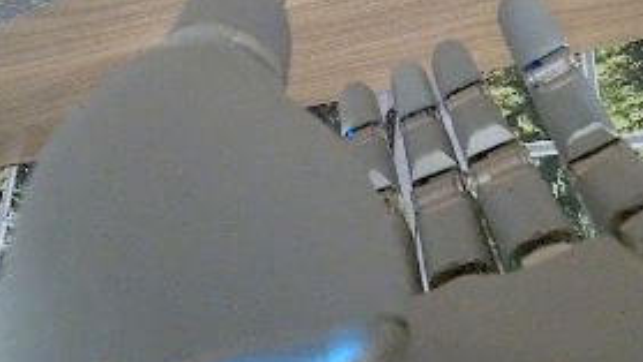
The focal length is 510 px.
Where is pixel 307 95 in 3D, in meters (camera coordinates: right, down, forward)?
(-0.013, -0.087, 0.566)

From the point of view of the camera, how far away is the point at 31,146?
0.764m

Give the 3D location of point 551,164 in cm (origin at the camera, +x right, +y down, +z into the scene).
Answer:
(20.4, -1.3, 43.2)

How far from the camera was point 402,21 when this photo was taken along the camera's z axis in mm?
420

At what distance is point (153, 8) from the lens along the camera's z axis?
0.424m

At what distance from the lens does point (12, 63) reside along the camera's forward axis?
0.530 meters

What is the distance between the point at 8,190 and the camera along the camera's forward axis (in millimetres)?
862

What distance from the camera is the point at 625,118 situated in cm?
41.1

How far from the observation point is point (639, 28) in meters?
0.405

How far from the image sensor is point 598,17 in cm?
39.4

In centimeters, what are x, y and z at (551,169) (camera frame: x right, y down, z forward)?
(20.3, -1.0, 43.1)

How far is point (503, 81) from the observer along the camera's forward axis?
47.6 cm
